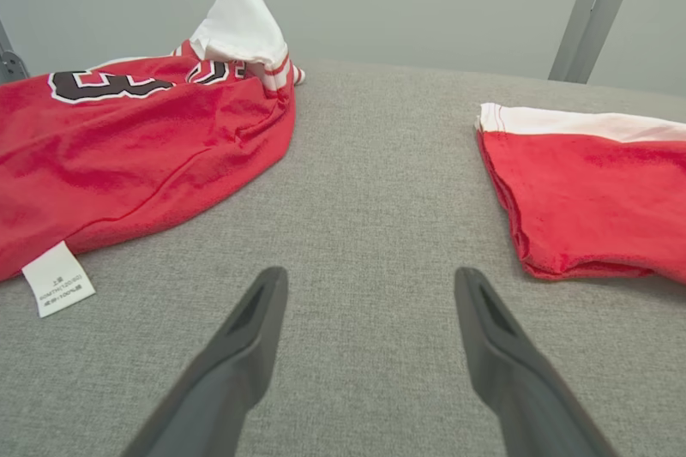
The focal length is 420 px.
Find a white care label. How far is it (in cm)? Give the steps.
Location: (54, 273)
Edge pixels: (32, 289), (81, 266)
Size in pixels = sqrt((81 - 32)^2 + (289 - 266)^2) = 54 px
Actual size ≈ 2.7 cm
Depth = focal length * actual size / size in pixels = 420 * 2.7 / 54 = 21.0 cm
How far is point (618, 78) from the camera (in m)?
0.741
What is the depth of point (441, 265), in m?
0.230
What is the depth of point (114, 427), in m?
0.169
